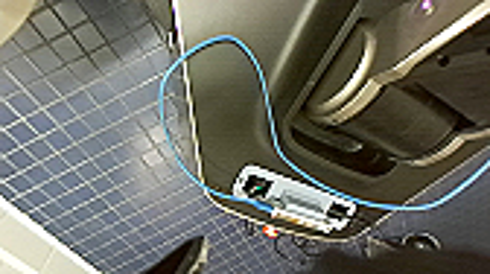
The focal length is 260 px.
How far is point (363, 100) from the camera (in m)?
0.26
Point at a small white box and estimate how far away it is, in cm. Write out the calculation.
Position in the image: (296, 199)
Edge pixels: (286, 216), (299, 183)
Size in the image = sqrt((299 - 286)**2 + (216 - 183)**2) = 35 px
Physical size ~ 5.4 cm
Depth = focal length * physical size / size in the image = 260 * 5.4 / 35 = 40.1 cm
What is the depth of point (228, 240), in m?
0.88
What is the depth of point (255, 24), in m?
0.30
